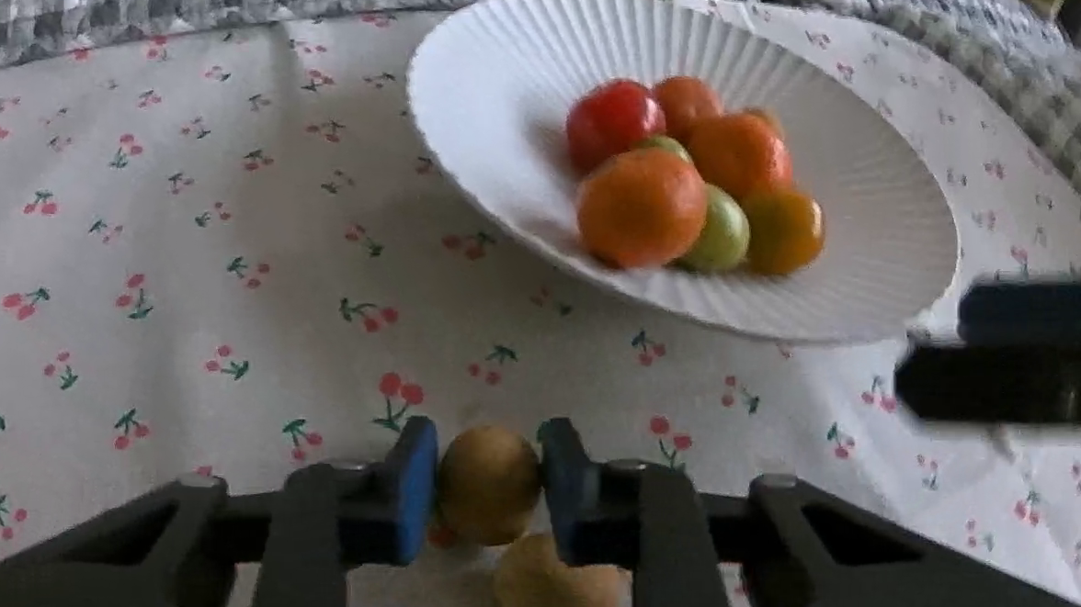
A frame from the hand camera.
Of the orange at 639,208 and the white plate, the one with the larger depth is the white plate.
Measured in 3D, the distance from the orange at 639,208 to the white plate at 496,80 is four inches.
